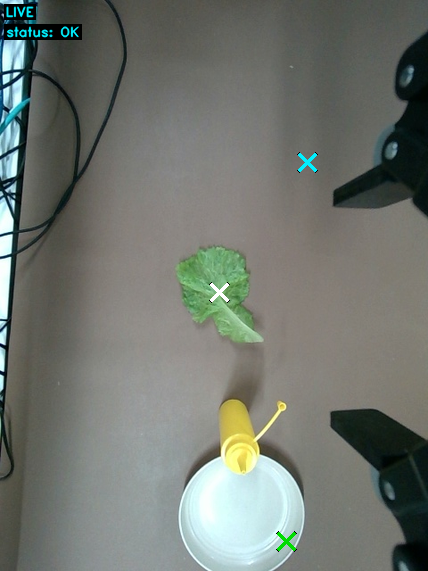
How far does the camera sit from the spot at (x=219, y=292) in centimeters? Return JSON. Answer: {"value_cm": 54.2}
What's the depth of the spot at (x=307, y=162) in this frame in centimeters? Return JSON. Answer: {"value_cm": 56.9}
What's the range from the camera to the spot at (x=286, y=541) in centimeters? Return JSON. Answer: {"value_cm": 54.7}
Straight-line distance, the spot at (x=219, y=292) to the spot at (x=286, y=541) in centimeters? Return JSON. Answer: {"value_cm": 41.3}
